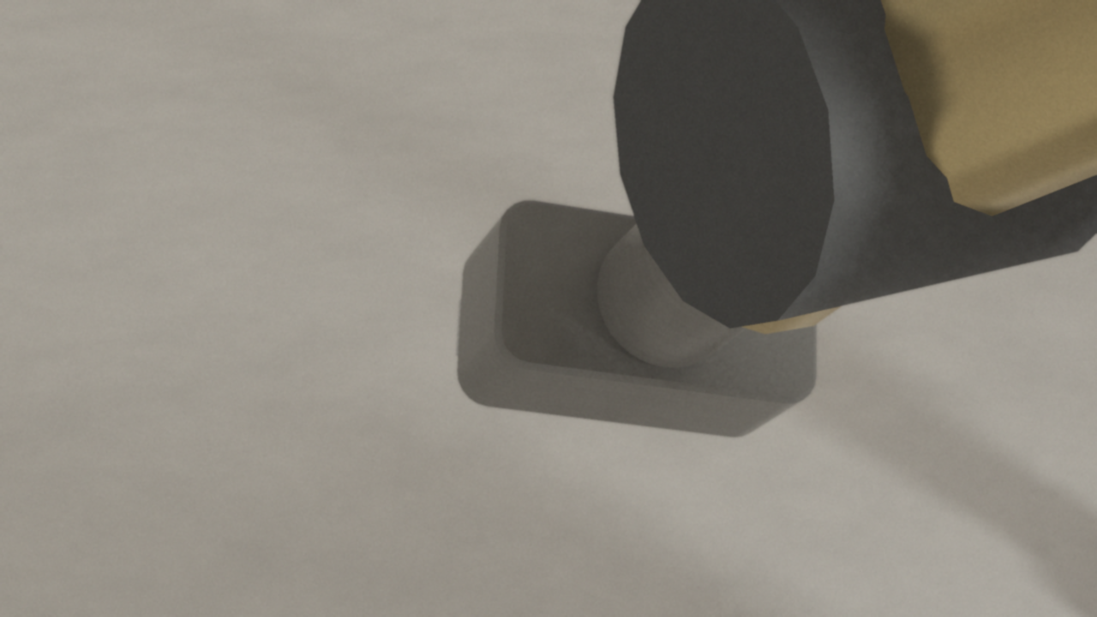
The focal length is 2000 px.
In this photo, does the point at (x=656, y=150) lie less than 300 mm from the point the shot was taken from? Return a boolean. False
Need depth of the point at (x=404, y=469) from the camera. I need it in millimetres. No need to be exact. 956 mm
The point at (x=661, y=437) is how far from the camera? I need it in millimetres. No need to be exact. 993 mm
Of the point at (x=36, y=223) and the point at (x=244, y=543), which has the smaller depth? The point at (x=244, y=543)
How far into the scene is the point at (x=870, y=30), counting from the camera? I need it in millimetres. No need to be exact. 431 mm
